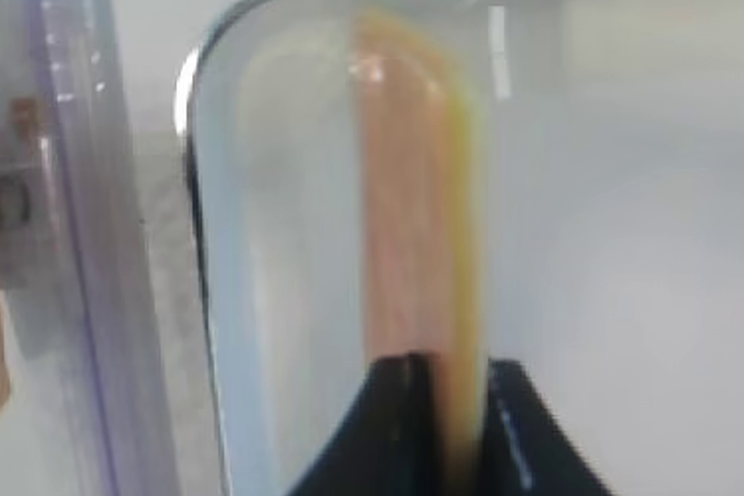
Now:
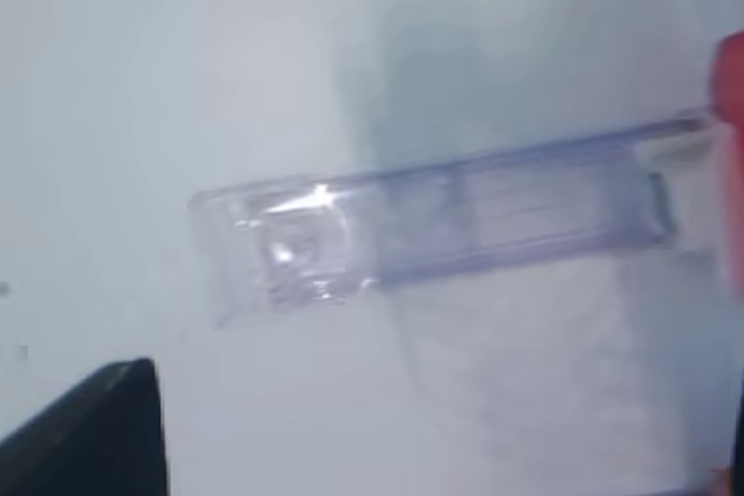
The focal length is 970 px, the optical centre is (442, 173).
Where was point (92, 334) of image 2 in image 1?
out of view
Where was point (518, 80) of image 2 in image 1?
out of view
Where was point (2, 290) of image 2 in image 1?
out of view
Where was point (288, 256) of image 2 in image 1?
out of view
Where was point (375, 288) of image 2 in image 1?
out of view
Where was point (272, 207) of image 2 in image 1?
out of view
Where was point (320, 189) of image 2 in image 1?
out of view
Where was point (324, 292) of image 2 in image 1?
out of view
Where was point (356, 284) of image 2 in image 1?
out of view
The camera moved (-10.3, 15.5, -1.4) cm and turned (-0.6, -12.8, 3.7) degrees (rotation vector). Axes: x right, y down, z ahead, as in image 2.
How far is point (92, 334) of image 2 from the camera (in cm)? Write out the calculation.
Same point in image 1: out of view, so can't triangulate
Depth by eye ≈ 29.1 cm
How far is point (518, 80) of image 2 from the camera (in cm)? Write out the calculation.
Same point in image 1: out of view, so can't triangulate
Depth by eye ≈ 27.3 cm
